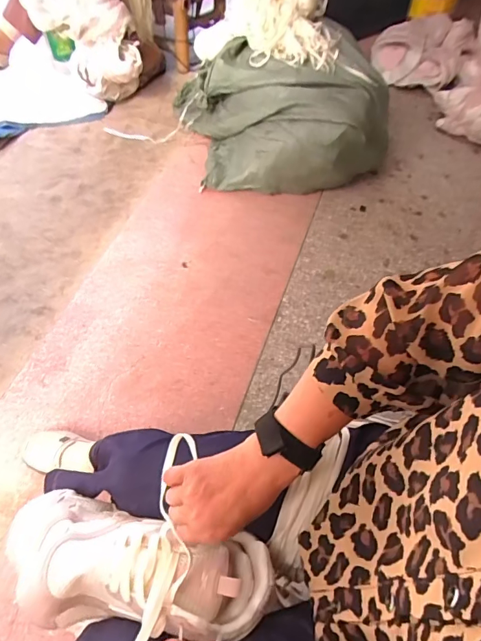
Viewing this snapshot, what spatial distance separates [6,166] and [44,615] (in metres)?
1.43

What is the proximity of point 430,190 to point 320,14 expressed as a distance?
0.65 metres

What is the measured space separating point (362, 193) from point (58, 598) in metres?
1.33

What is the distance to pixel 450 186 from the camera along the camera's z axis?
4.858 feet

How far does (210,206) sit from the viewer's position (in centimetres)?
132.7

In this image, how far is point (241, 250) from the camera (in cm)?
122.4

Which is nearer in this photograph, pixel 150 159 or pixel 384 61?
pixel 150 159

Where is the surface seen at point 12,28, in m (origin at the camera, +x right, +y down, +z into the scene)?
(-0.834, -1.070, 1.609)

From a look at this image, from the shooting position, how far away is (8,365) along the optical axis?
100.7 centimetres

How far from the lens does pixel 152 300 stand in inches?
43.92

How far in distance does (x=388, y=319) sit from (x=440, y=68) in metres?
1.97

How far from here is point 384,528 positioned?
0.34 meters

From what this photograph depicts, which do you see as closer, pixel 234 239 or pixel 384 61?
pixel 234 239

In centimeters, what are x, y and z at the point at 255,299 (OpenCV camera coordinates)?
(4.0, -5.5, 113.0)

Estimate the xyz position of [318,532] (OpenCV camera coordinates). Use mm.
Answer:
(74, 201, 394)

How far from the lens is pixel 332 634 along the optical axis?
33.7cm

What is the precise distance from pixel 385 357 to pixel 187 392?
70.3 cm

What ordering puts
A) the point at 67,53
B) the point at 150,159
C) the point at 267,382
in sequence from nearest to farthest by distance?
the point at 267,382 → the point at 150,159 → the point at 67,53

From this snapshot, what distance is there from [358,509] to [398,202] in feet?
4.05

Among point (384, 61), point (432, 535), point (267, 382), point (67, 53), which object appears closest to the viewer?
point (432, 535)

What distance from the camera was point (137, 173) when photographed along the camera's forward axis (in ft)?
4.58

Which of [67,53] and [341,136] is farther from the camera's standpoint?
[67,53]

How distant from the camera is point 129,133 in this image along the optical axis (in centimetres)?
154.8
